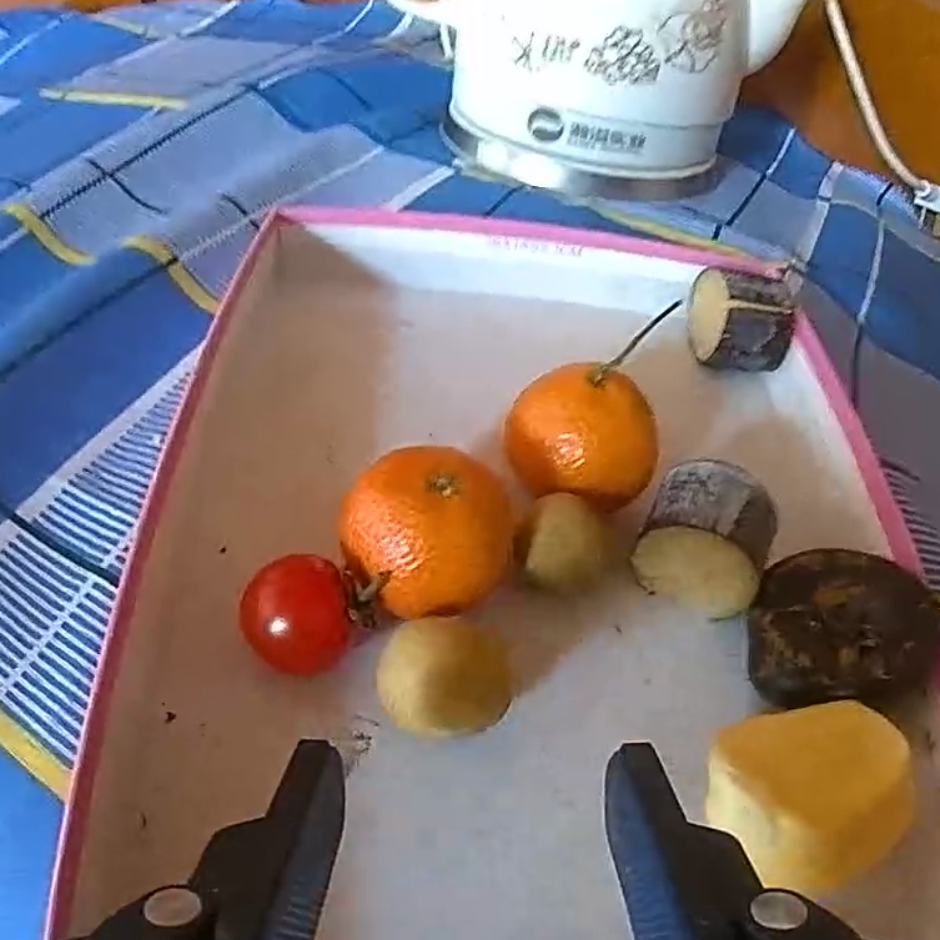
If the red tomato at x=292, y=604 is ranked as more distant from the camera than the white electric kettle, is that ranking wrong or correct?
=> wrong
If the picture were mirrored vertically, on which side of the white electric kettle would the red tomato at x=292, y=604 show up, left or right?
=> left
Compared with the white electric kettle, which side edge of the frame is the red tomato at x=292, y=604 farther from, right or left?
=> right
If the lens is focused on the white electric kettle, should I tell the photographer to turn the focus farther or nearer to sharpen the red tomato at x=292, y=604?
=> nearer
